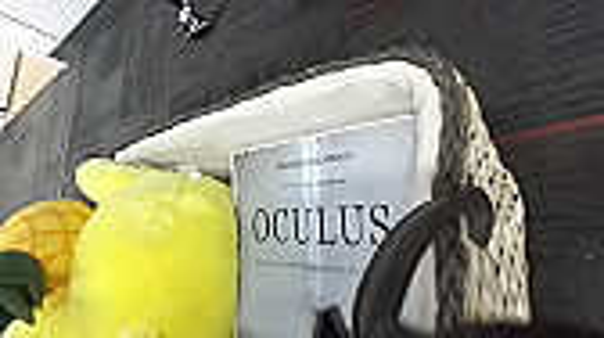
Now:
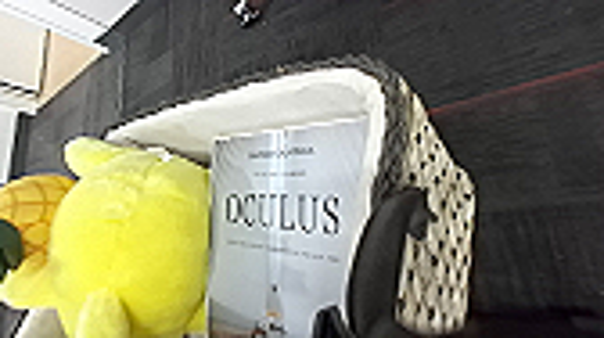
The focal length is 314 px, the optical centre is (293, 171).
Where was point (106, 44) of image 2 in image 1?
[62, 59]
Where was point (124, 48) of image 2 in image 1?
[80, 64]
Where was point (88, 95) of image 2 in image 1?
[45, 114]
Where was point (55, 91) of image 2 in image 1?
[19, 109]
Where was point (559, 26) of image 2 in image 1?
out of view
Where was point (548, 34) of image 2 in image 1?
[590, 48]
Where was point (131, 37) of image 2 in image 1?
[87, 51]
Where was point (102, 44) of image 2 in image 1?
[58, 59]
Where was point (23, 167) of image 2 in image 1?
out of view
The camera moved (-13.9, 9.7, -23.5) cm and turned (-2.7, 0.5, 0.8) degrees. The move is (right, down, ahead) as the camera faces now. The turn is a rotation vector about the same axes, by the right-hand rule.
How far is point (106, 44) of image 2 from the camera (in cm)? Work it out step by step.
Match in image 1: (62, 59)
Lens distortion: small
With the camera's turn undone = (62, 59) rotated by (2.7, -0.5, -0.8) degrees = (52, 45)
Shift in x = 52 - 106 = -54 px
Pixels from centre = 52 - 293 = -241 px
Depth = (focal length * move right - pixels from centre * move ahead) / shift = (314 * (-13.9) - (-241) * (-23.5)) / (-54) = (-4364.6 - 5663.5) / (-54) = -10028.1 / (-54) = 185.7 cm
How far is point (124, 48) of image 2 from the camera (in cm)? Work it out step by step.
Match in image 1: (80, 64)
Lens distortion: small
With the camera's turn undone = (80, 64) rotated by (2.7, -0.5, -0.8) degrees = (71, 50)
Shift in x = 71 - 124 = -53 px
Pixels from centre = 71 - 293 = -222 px
Depth = (focal length * move right - pixels from centre * move ahead) / shift = (314 * (-13.9) - (-222) * (-23.5)) / (-53) = (-4364.6 - 5217) / (-53) = -9581.6 / (-53) = 180.8 cm
